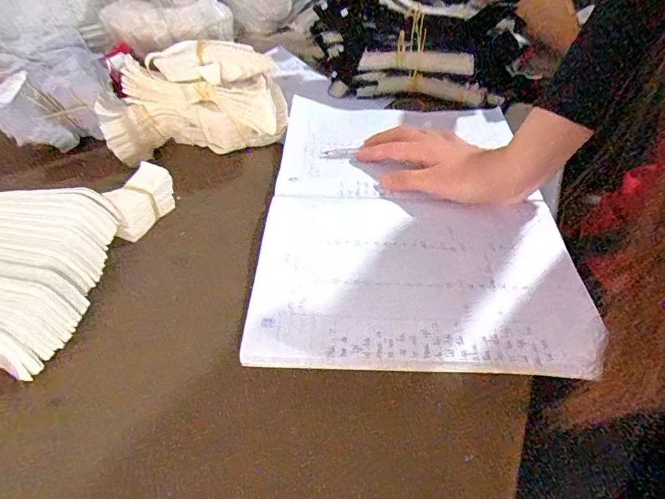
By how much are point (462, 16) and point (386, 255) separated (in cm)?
33.8

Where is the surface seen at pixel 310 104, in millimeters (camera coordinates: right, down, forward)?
(-27, -171, 502)

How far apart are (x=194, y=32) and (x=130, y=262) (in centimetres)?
36.9

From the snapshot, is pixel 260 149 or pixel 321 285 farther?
pixel 260 149

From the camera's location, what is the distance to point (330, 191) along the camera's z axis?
0.406m

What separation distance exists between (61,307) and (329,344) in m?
0.190

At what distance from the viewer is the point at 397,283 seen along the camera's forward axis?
1.086 feet

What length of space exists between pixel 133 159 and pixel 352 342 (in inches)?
12.56

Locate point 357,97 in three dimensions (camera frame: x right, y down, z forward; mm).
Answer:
(33, -196, 551)

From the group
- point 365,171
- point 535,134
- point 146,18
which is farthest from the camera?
point 146,18

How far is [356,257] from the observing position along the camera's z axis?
1.129ft

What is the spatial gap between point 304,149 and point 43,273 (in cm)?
26.2

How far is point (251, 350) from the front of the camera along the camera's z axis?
290 mm

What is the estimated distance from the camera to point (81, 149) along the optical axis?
0.469m

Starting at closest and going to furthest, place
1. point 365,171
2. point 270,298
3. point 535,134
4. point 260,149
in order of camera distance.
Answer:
point 270,298 → point 535,134 → point 365,171 → point 260,149

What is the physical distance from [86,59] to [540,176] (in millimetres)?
521

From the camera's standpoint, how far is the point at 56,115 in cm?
45.1

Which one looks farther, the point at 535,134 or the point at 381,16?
the point at 381,16

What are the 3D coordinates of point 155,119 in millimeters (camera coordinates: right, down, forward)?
(-190, -139, 455)

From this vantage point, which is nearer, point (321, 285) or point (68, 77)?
point (321, 285)

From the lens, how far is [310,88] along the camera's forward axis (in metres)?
0.582

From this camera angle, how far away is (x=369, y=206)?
0.393m

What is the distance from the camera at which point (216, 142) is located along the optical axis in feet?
1.525
